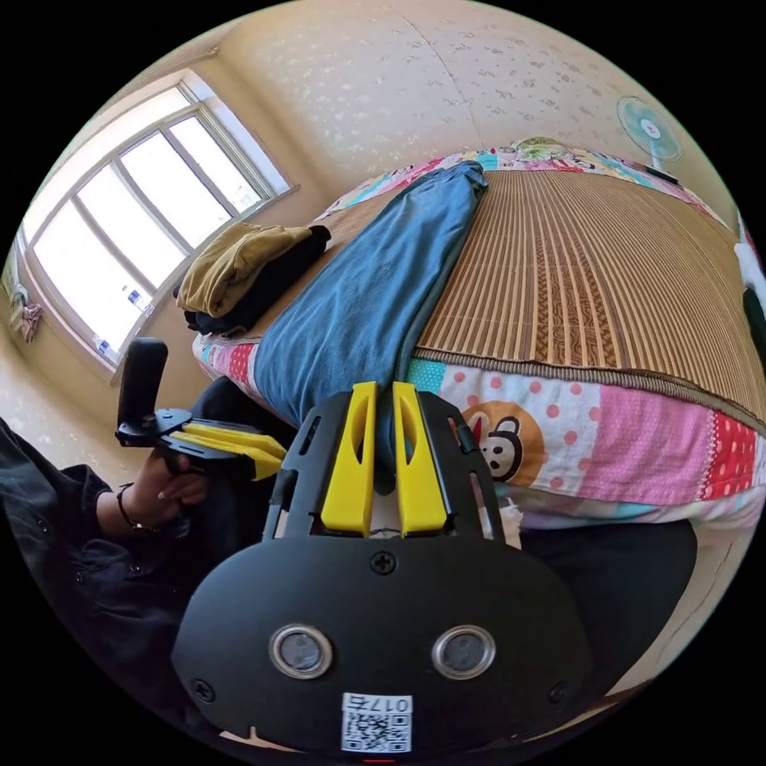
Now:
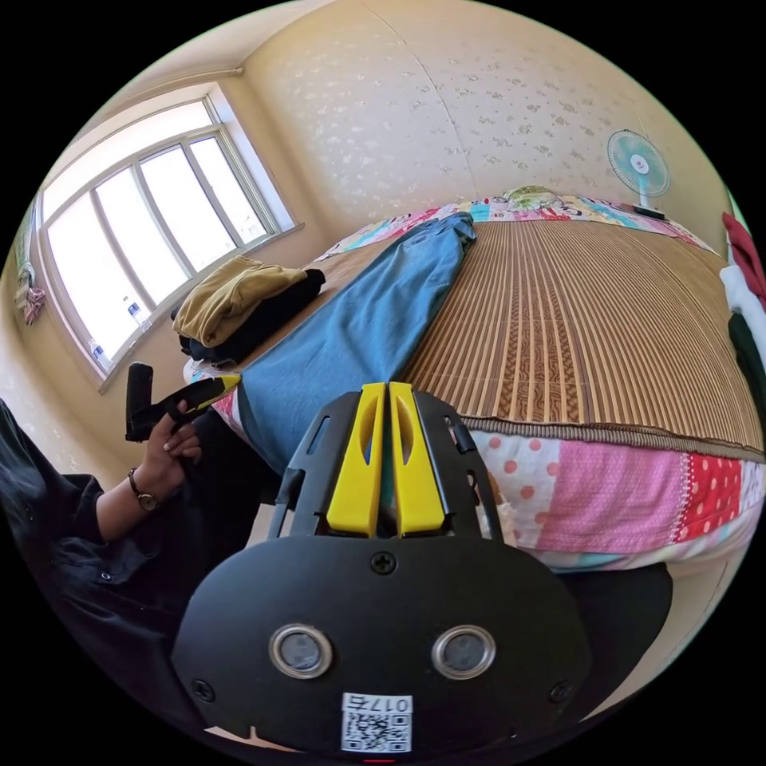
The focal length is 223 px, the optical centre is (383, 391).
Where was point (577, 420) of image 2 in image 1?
[615, 365]
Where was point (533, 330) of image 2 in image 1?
[561, 275]
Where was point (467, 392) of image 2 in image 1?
[501, 335]
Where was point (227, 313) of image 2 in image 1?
[232, 280]
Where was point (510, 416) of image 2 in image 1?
[548, 360]
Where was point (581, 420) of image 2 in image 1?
[618, 366]
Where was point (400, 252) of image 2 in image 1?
[407, 202]
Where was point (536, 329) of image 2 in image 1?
[564, 275]
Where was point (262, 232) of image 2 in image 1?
[257, 199]
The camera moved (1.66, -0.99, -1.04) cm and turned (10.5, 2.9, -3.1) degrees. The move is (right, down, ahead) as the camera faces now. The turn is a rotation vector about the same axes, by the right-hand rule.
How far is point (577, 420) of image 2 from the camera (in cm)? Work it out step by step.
Same point in image 1: (615, 365)
Lens distortion: too large to triangulate
Estimated depth ≈ 12.1 cm
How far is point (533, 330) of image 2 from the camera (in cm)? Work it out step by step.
Same point in image 1: (561, 275)
Lens distortion: too large to triangulate
Estimated depth ≈ 20.2 cm
